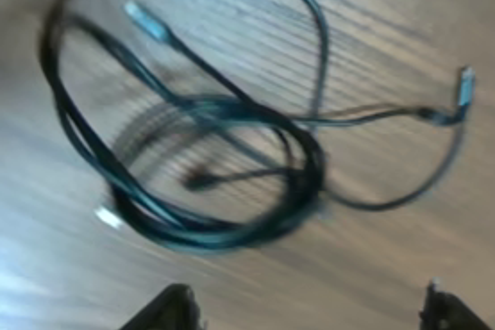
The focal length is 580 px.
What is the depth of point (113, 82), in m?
0.36
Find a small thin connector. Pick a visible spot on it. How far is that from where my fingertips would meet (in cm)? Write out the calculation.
Where the fingertips would meet: pixel (314, 318), depth ≈ 9.5 cm
Small thin connector: pixel (142, 15), depth ≈ 36.0 cm
Ahead = object depth - fingertip depth = 36.0 - 9.5 = 26.5 cm
Right of the fingertips ≈ -11.0 cm
Down from the fingertips ≈ -9.5 cm
Straight-line distance = √(ahead² + right² + down²) = √(26.5² + (-11.0)² + (-9.5)²) = 30.2 cm
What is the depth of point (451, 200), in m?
0.49
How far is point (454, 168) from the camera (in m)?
0.48
